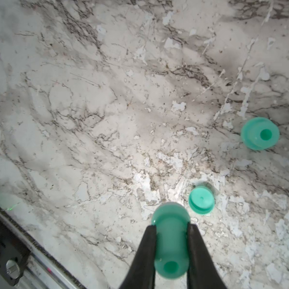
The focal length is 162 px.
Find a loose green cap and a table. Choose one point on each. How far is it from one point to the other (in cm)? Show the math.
Loose green cap: pixel (201, 200), depth ≈ 16.6 cm
Table: pixel (60, 100), depth ≈ 21.7 cm
Offset in the image plane ≈ 20.9 cm
Depth offset = 21.7 - 16.6 = 5.1 cm
Straight-line distance = √(offset in the image plane² + depth offset²) = √(20.9² + 5.1²) = 21.5 cm
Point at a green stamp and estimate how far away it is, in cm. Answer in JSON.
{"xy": [170, 217], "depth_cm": 9.4}
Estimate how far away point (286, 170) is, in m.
0.145
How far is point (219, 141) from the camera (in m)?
0.160
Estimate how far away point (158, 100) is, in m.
0.175
